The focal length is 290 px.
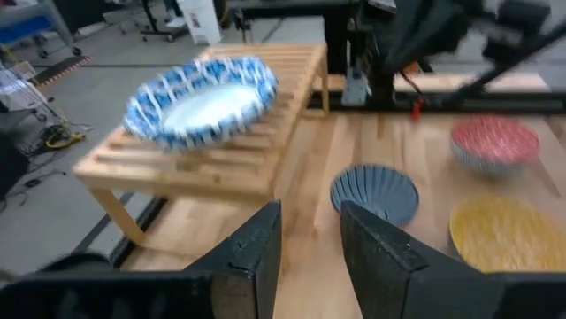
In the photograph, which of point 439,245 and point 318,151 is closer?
point 439,245

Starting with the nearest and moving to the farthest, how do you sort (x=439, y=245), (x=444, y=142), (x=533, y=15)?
(x=533, y=15) → (x=439, y=245) → (x=444, y=142)

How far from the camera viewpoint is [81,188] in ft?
6.43

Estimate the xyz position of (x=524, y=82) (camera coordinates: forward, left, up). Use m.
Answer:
(0.641, -0.541, 0.179)

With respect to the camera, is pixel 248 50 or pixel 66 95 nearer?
pixel 248 50

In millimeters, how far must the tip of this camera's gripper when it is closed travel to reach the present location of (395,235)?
39

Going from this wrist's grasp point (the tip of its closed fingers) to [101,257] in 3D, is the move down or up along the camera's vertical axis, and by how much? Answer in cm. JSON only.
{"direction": "down", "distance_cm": 9.4}

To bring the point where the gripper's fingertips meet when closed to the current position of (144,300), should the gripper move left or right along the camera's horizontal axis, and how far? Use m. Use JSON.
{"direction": "left", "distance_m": 0.028}

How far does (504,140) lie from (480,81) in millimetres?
158

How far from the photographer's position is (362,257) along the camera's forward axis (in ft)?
0.27

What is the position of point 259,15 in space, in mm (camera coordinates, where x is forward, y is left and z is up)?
(982, 89, 504)

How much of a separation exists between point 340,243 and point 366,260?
35.0 centimetres

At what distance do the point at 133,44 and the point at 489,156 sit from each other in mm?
4929

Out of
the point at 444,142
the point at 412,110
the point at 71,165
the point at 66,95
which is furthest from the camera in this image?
the point at 66,95

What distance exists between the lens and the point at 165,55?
12.293ft

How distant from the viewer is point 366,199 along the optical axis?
0.43 meters

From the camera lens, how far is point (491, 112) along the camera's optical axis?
58.3cm

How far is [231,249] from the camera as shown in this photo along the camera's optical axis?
6.8 cm

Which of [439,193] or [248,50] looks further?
[248,50]

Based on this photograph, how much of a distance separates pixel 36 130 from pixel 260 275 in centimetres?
345.2

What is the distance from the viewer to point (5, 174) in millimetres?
2025

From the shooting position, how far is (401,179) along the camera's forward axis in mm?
414

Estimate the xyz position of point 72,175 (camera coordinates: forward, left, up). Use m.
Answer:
(2.082, 1.560, -0.100)

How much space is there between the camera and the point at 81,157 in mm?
2246

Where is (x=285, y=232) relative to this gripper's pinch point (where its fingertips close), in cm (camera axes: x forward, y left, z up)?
(33.0, 1.1, -8.8)

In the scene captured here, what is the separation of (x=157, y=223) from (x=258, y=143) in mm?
269

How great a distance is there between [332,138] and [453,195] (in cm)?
24.5
